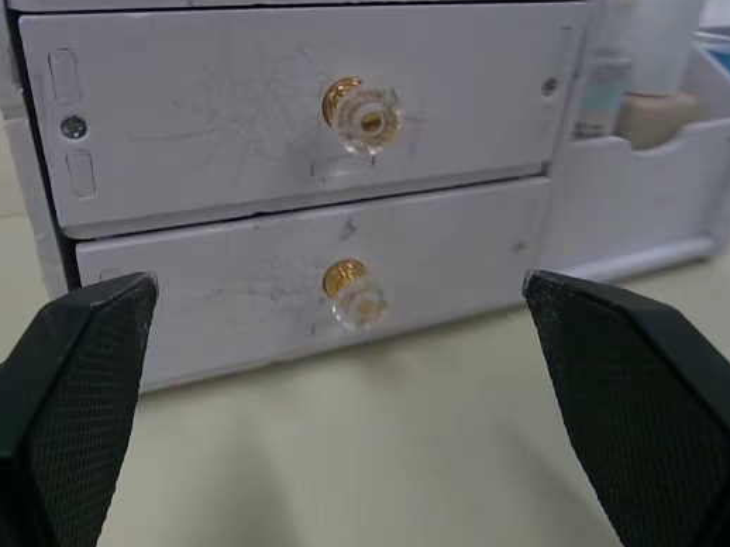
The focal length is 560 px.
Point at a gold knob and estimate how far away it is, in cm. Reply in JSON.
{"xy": [364, 113], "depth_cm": 13.7}
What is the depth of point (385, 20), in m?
0.139
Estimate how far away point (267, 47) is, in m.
0.131
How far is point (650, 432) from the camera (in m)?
0.068
